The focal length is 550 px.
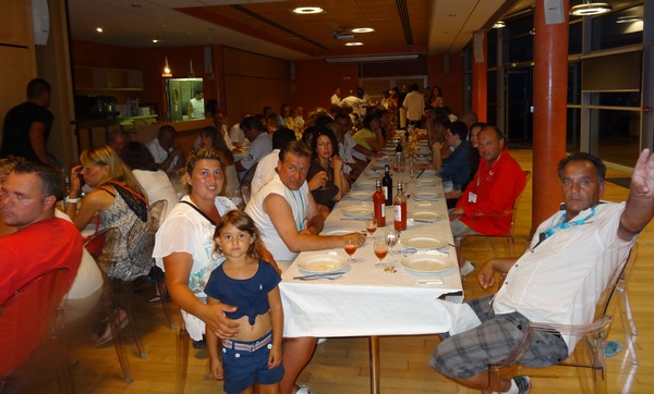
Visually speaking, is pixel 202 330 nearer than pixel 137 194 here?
Yes

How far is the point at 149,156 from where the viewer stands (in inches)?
165

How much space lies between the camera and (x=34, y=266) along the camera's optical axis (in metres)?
2.19

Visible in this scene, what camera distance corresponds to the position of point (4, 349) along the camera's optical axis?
6.70 feet

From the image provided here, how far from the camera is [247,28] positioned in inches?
451

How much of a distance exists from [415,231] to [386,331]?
0.98 metres

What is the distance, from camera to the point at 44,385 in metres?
2.58

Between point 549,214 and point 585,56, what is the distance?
6.65 meters

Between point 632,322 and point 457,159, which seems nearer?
point 632,322

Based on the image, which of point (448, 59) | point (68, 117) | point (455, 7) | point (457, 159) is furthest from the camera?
point (448, 59)

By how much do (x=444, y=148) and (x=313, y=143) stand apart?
8.64 ft

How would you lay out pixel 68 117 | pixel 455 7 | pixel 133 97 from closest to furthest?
pixel 68 117 → pixel 455 7 → pixel 133 97

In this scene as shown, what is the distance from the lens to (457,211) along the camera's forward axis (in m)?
4.37

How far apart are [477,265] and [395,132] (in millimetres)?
7380

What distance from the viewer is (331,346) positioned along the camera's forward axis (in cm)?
347

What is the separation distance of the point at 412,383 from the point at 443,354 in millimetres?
788

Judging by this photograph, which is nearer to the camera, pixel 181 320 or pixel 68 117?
pixel 181 320

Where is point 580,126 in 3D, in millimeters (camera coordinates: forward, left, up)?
(11273, -5221, 1448)

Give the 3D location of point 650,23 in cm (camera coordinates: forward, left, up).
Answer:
(832, -491, 264)

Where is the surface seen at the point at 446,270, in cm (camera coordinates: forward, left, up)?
(238, -52, -32)

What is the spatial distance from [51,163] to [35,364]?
3767 millimetres

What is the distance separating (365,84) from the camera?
20.1 metres

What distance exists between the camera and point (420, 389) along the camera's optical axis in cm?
293
